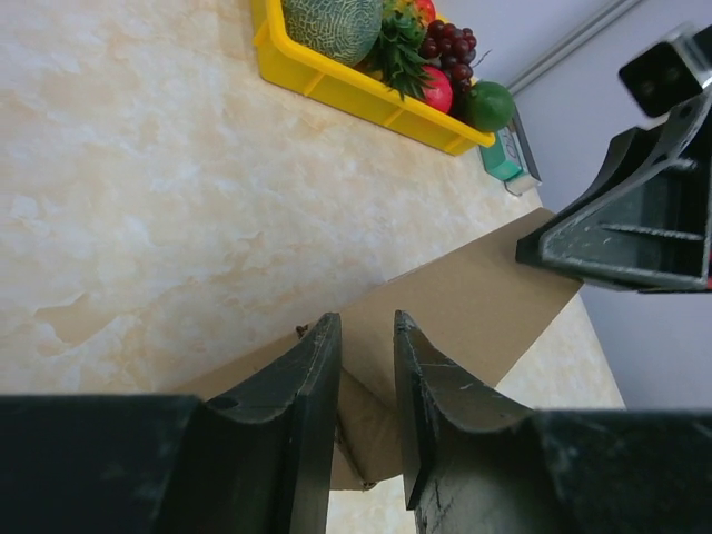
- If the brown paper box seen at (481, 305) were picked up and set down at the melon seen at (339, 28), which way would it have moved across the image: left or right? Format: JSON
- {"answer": "left"}
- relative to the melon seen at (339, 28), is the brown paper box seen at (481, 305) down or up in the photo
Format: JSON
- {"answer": "down"}
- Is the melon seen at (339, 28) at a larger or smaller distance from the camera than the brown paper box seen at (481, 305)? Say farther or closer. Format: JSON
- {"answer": "farther"}
